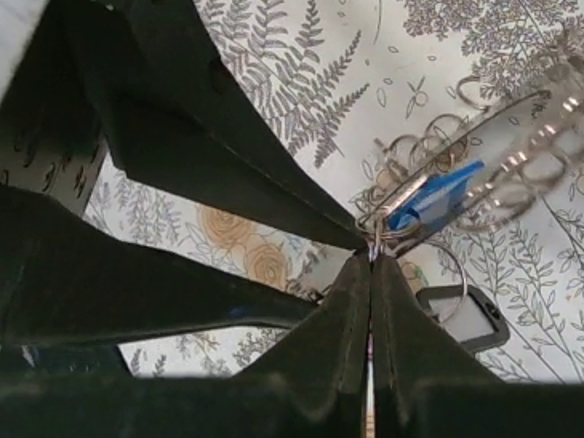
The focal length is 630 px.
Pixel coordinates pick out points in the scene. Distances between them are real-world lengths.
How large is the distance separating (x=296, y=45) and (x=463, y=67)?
0.313 ft

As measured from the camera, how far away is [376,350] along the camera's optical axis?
0.295 feet

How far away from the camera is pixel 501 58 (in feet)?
0.869

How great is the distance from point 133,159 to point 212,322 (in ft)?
0.170

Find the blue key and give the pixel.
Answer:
(437,197)

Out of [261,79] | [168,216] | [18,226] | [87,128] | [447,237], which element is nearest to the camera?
[18,226]

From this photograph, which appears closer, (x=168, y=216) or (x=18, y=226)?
(x=18, y=226)

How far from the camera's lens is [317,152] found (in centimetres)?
31.9

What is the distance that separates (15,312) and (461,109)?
21.8 cm

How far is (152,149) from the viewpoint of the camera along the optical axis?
0.161 metres

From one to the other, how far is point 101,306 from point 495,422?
9.9 cm

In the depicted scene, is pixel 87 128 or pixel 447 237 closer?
pixel 87 128

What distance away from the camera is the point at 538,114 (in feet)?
0.828

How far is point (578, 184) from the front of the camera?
244mm

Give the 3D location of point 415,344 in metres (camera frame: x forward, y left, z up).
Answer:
(0.091, -0.018, -0.018)

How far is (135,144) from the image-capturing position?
161mm

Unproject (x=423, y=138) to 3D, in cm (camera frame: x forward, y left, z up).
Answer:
(28.5, -6.1, 3.7)

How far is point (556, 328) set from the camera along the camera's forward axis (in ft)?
0.809
